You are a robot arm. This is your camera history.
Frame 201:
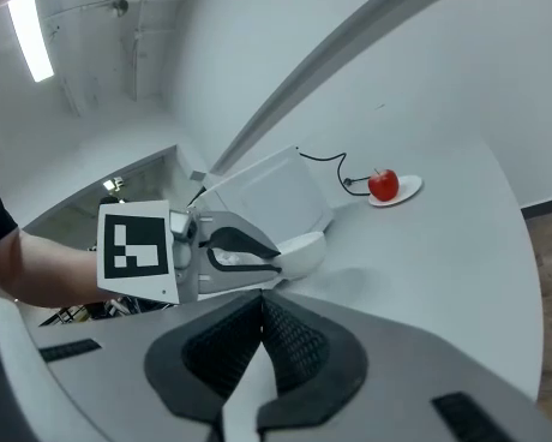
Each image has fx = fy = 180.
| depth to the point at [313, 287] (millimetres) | 337 |
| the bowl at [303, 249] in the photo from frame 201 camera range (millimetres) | 222 |
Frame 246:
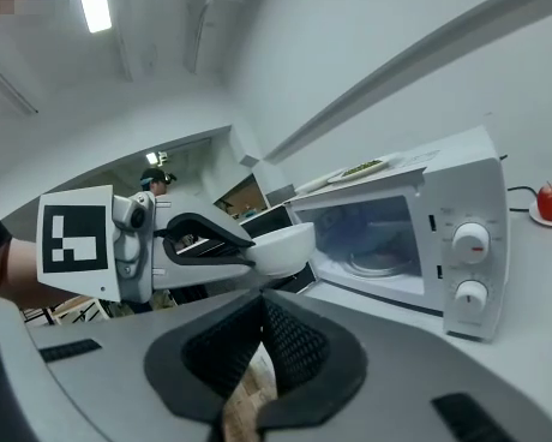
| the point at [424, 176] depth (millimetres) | 166 |
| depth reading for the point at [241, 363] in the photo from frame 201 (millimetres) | 85 |
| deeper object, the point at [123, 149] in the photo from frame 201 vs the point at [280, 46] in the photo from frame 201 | point at [123, 149] in the photo from frame 201 |
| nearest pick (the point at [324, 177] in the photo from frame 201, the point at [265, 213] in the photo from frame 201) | point at [265, 213] in the photo from frame 201 |
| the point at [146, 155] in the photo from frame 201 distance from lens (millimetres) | 2179 |
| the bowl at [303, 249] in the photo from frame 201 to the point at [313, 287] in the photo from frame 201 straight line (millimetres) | 151 |
